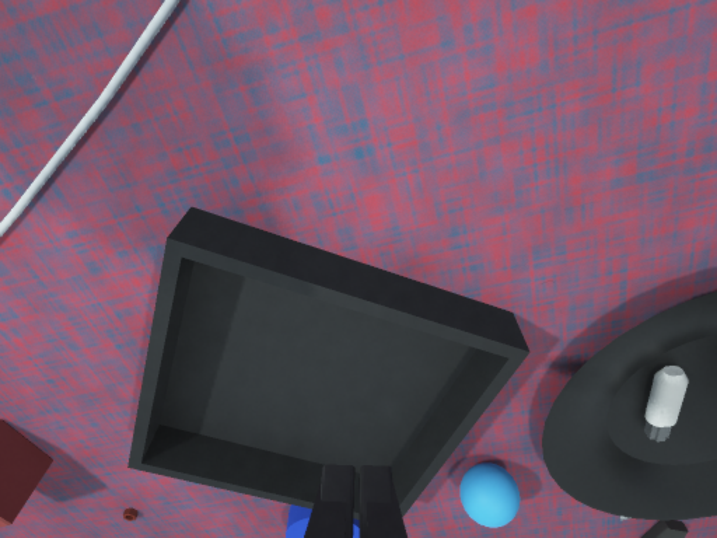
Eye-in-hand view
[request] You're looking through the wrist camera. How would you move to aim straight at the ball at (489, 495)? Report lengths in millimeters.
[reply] right 84 millimetres, down 116 millimetres
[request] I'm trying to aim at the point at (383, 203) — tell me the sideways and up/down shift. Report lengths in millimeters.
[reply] right 11 millimetres, up 73 millimetres
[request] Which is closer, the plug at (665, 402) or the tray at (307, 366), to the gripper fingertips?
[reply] the tray
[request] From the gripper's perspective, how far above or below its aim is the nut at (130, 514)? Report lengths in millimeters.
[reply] down 175 millimetres
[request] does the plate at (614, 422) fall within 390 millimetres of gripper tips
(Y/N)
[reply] Y
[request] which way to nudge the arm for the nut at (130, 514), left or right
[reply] left
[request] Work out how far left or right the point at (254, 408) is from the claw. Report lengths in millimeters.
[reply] left 69 millimetres
